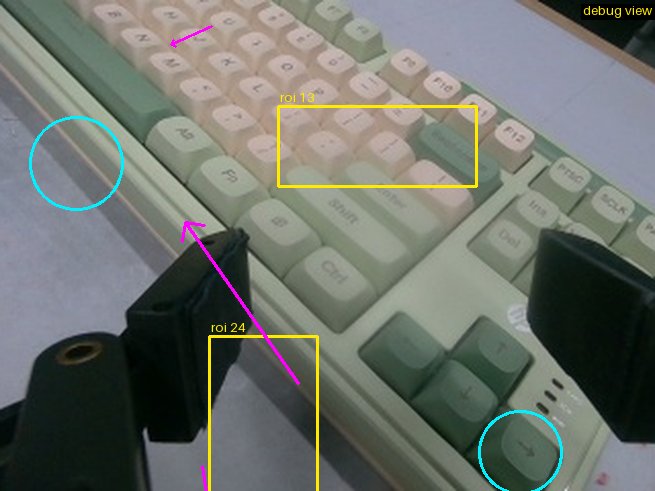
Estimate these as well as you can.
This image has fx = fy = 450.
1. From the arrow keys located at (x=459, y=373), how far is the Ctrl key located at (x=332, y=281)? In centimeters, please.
The Euclidean distance from the arrow keys located at (x=459, y=373) to the Ctrl key located at (x=332, y=281) measures 4.3 centimetres.
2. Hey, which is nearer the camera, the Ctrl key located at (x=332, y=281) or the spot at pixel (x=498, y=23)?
Comparing the Ctrl key located at (x=332, y=281) and the spot at pixel (x=498, y=23), the smaller distance from the camera belongs to the Ctrl key located at (x=332, y=281).
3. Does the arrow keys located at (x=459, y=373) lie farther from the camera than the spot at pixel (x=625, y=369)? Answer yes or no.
yes
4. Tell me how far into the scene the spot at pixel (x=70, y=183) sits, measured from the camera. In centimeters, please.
The image puts the spot at pixel (x=70, y=183) at a depth of 16.6 centimetres.
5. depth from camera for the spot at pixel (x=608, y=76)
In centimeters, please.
The estimated depth of the spot at pixel (x=608, y=76) from the camera is 32.7 centimetres.
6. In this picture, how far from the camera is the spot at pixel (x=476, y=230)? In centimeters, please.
From the lens, the spot at pixel (x=476, y=230) is about 15.6 centimetres away.
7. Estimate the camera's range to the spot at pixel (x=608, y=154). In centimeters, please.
From where the picture was taken, the spot at pixel (x=608, y=154) is about 25.8 centimetres away.
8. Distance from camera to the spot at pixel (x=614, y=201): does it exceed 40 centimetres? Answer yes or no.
no
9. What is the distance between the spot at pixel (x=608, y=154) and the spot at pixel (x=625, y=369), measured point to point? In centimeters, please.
The spot at pixel (x=625, y=369) lies at a distance from the spot at pixel (x=608, y=154) of about 24.0 centimetres.
